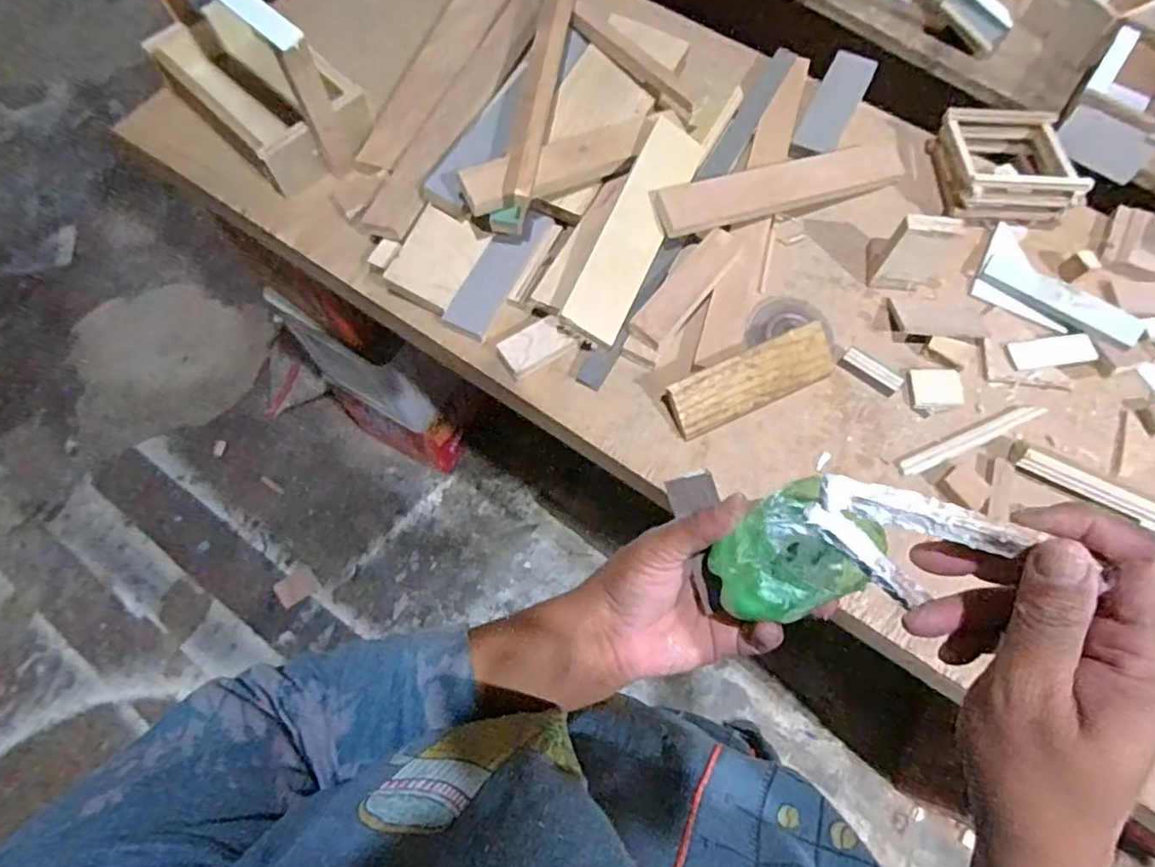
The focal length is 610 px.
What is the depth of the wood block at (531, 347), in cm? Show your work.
Opposite edges: (505, 367), (567, 331)
True size ≈ 6.9 cm
Apparent size = √((567 − 505)² + (367 − 331)²) = 72 px
Depth = focal length × true size ÷ apparent size = 610 × 6.9 ÷ 72 = 58.5 cm
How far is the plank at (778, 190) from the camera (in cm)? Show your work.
Opposite edges: (657, 217), (903, 163)
True size ≈ 25.5 cm
Apparent size = √((903 − 657)² + (217 − 163)²) = 252 px
Depth = focal length × true size ÷ apparent size = 610 × 25.5 ÷ 252 = 61.7 cm
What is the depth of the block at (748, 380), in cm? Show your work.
Opposite edges: (670, 416), (831, 342)
True size ≈ 16.4 cm
Apparent size = √((831 − 670)² + (416 − 342)²) = 177 px
Depth = focal length × true size ÷ apparent size = 610 × 16.4 ÷ 177 = 56.5 cm
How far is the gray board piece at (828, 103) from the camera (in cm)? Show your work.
Opposite edges: (859, 55), (805, 156)
True size ≈ 12.8 cm
Apparent size = √((859 − 805)² + (156 − 55)²) = 115 px
Depth = focal length × true size ÷ apparent size = 610 × 12.8 ÷ 115 = 67.9 cm
